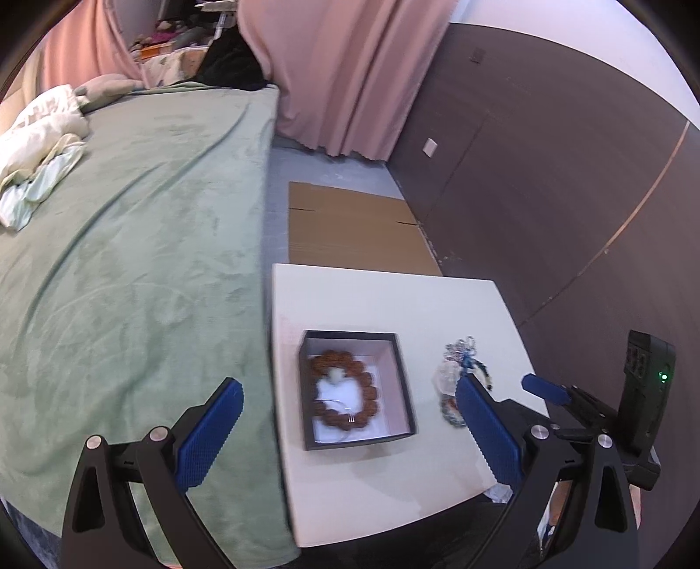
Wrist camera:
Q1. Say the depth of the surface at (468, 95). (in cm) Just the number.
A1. 91.1

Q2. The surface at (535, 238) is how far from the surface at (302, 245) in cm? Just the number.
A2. 86.9

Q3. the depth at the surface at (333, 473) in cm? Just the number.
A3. 24.0

